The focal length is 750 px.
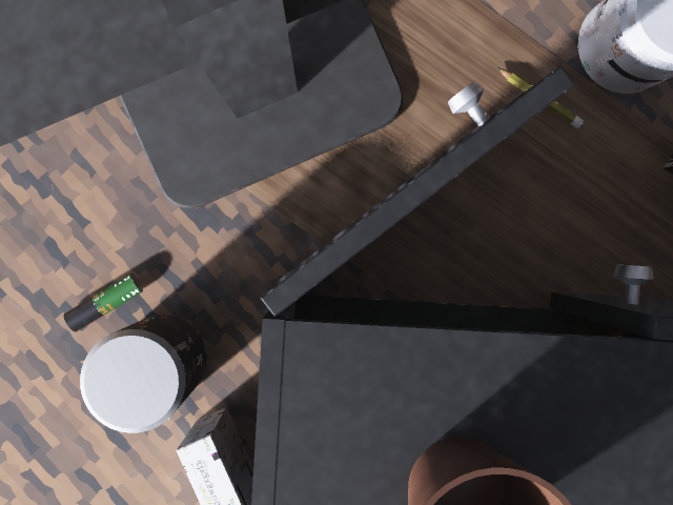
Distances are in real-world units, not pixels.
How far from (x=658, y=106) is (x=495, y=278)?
0.679ft

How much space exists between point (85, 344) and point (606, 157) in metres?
0.47

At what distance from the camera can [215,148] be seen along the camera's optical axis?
2.063 ft

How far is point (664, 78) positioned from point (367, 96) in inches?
9.29

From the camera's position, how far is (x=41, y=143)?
0.64 meters

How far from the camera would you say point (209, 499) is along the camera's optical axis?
1.809 feet

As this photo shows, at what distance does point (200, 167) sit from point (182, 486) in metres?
0.27

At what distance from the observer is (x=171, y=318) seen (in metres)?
0.62

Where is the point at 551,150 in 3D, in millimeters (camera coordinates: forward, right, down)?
(644, 187, -88)

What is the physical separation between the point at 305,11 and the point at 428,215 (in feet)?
0.69

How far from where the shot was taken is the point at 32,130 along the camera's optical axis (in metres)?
0.52

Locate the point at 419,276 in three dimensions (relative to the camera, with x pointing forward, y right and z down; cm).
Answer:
(64.4, 7.1, 2.0)

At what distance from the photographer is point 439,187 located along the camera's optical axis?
0.44 meters

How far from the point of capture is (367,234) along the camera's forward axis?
435 millimetres

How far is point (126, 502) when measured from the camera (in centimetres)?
64.3

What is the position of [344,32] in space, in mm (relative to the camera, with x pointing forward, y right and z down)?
(629, 7, -185)

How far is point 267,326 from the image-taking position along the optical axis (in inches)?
17.11

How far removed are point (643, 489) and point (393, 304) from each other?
0.25 m
